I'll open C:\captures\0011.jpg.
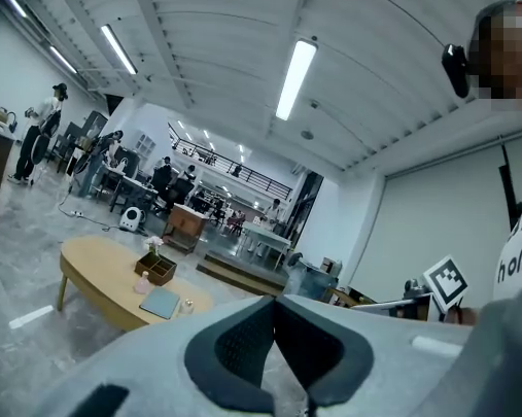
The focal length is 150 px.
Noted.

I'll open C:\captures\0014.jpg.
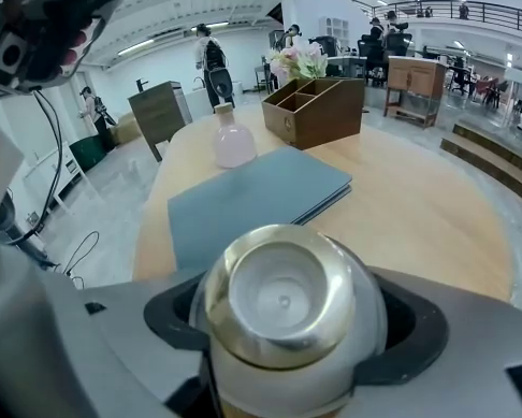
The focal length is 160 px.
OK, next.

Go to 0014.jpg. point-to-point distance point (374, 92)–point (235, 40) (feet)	14.2
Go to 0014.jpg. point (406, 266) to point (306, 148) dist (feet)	0.8
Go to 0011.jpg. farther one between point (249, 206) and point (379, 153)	point (249, 206)
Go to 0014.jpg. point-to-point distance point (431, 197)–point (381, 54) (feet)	12.0
